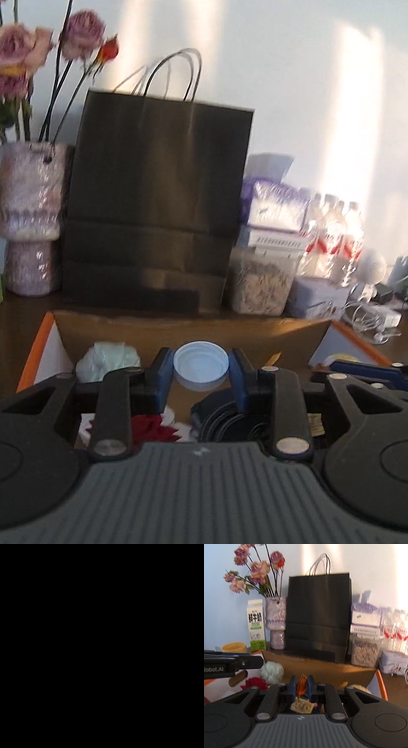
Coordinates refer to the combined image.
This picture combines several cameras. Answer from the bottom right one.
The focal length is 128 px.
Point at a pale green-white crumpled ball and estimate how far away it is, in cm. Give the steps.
Position in the image: (272, 672)
Edge pixels: (260, 671), (284, 675)
Span in the image = √((284 - 260)² + (675 - 671)²) = 24 px
Physical span ≈ 6.2 cm
Distance = focal length · physical span / span in the image = 128 · 6.2 / 24 = 33.1 cm
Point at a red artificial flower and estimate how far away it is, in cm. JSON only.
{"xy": [255, 683], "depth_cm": 24.5}
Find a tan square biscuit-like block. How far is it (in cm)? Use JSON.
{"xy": [301, 707], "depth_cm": 17.6}
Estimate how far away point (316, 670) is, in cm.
31.9
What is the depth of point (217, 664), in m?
0.098
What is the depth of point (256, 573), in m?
0.405
